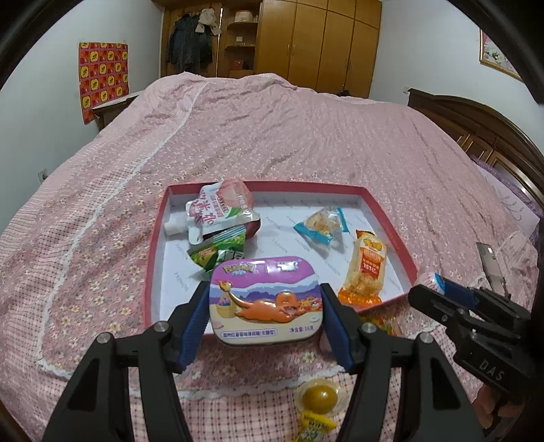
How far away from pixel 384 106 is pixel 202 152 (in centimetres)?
127.9

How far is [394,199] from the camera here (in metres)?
0.37

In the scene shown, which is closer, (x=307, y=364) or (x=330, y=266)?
(x=307, y=364)

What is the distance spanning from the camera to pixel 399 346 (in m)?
0.06

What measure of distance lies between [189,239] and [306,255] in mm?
126

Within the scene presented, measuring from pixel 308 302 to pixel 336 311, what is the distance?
16 mm

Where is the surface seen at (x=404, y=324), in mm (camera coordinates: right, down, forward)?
(159, 105, 180)

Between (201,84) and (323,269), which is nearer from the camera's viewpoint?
(323,269)

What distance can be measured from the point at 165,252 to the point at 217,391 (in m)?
0.15

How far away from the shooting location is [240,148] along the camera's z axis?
1.463 ft

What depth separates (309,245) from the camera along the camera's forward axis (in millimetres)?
236

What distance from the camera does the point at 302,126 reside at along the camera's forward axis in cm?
63.4

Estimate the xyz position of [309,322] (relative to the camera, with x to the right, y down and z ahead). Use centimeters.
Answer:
(2.2, 4.4, 9.4)

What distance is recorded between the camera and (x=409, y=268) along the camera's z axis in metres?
0.20

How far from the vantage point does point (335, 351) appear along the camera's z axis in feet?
0.26

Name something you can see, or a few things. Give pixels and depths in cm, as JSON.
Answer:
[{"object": "purple rectangular tin", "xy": [265, 299], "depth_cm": 10.0}]

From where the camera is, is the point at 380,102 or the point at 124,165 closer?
the point at 124,165

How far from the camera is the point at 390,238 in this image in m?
0.24
